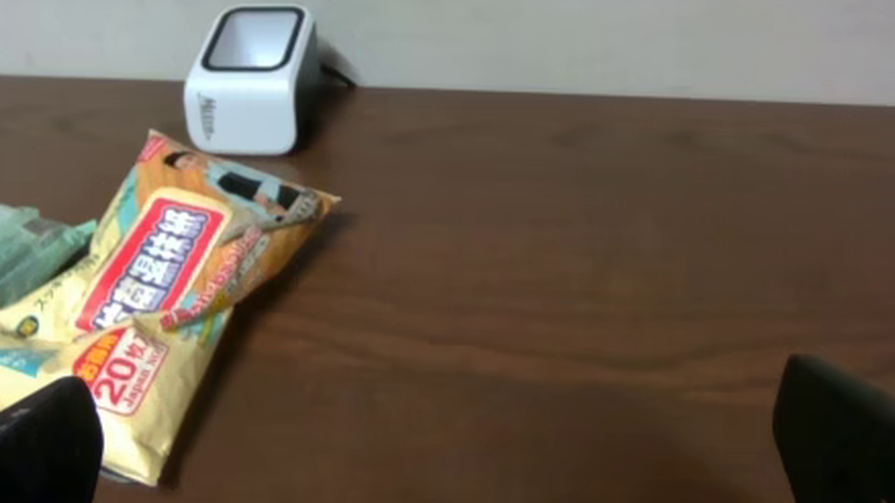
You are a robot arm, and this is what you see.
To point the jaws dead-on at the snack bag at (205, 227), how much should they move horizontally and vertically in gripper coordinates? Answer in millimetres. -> 114 millimetres left; 90 millimetres down
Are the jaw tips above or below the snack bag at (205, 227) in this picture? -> Below
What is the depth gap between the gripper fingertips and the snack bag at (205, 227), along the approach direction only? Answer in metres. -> Around 0.230 metres
